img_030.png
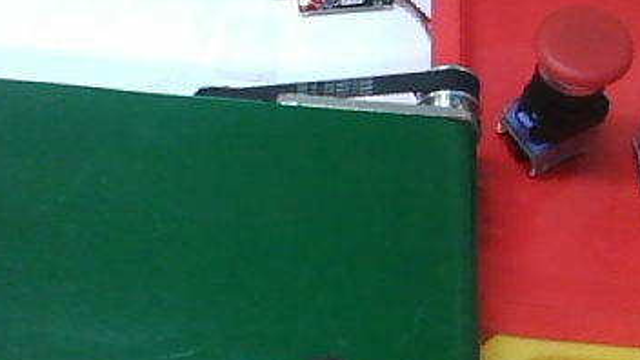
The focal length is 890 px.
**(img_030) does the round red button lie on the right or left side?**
right

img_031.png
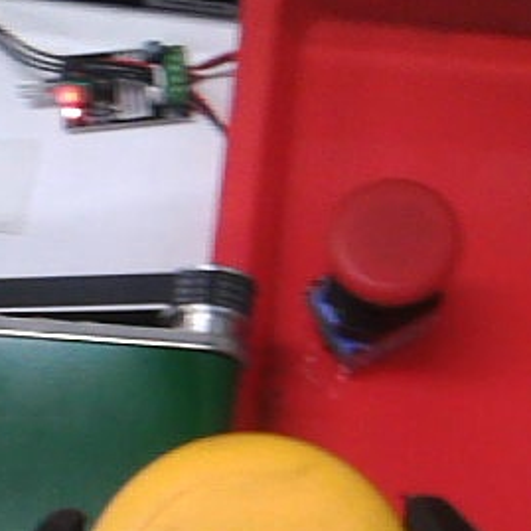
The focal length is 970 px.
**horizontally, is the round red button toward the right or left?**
right

